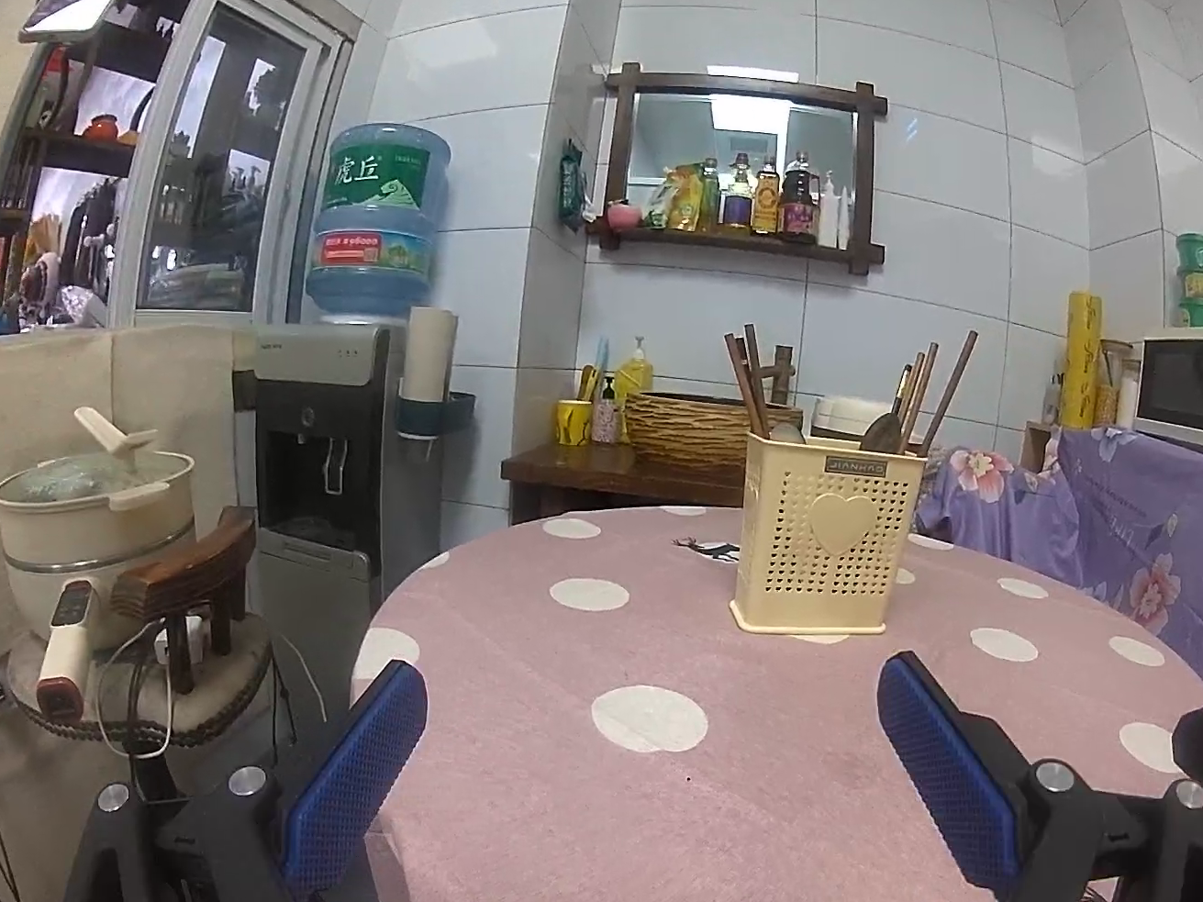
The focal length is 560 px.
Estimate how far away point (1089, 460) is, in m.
0.996
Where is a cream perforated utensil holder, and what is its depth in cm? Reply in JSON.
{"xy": [821, 530], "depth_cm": 42.1}
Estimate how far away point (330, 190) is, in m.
0.827
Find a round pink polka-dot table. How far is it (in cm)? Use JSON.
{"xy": [651, 803], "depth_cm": 24.4}
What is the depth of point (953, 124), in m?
1.172
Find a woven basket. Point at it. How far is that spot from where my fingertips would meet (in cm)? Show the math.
Where the fingertips would meet: at (651, 646), depth ≈ 13.1 cm
Woven basket: at (697, 425), depth ≈ 104.7 cm
Ahead = object depth − fingertip depth = 104.7 − 13.1 = 91.6 cm
Right of the fingertips ≈ 8.5 cm
Down from the fingertips ≈ -17.5 cm
Straight-line distance = √(ahead² + right² + down²) = √(91.6² + 8.5² + (-17.5)²) = 93.6 cm
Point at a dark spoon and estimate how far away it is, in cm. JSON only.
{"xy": [883, 431], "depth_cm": 45.1}
